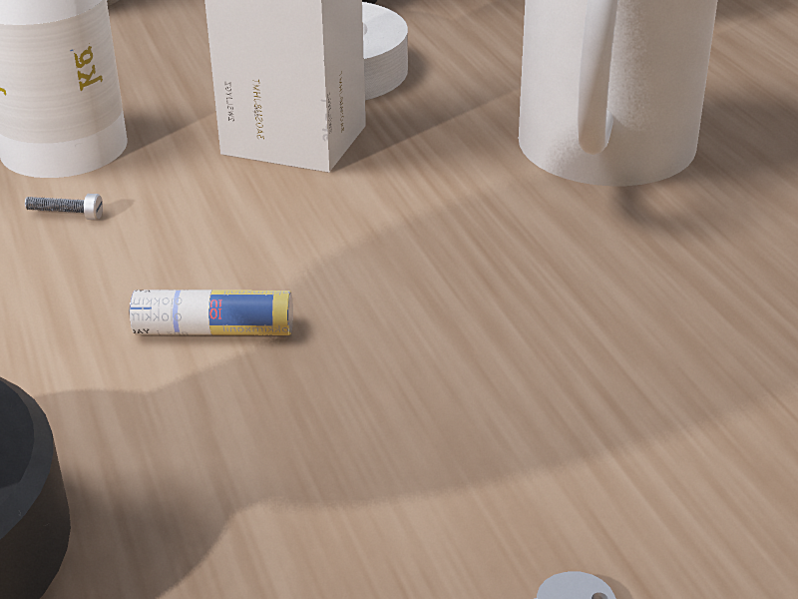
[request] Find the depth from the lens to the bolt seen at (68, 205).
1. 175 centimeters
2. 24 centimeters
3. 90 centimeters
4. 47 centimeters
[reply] 4
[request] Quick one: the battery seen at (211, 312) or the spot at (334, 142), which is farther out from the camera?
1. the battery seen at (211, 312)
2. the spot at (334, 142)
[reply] 2
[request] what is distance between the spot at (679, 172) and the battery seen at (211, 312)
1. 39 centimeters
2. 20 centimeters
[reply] 2
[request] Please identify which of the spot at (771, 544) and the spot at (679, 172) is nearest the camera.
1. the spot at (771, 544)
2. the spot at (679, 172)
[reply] 1
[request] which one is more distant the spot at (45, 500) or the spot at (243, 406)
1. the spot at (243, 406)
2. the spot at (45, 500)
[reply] 1
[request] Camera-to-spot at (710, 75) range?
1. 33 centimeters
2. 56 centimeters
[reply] 2
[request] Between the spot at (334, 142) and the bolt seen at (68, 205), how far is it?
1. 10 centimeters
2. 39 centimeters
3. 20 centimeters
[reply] 1
